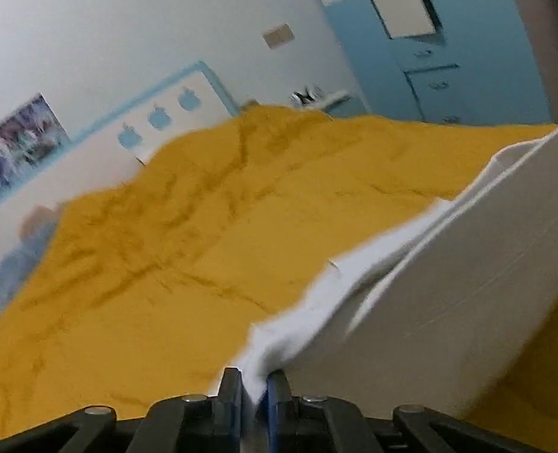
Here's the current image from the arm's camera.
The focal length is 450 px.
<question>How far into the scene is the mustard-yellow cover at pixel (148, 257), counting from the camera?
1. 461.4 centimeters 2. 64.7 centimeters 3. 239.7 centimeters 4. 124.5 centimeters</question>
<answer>4</answer>
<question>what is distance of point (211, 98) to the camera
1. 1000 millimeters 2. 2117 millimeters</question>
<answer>2</answer>
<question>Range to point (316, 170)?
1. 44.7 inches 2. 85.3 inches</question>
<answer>1</answer>
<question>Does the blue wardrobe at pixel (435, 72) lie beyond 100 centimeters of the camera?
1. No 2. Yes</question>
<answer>2</answer>
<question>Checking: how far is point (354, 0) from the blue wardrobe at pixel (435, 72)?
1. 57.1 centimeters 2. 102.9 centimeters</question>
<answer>1</answer>
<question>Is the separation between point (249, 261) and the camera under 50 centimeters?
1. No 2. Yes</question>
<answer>1</answer>
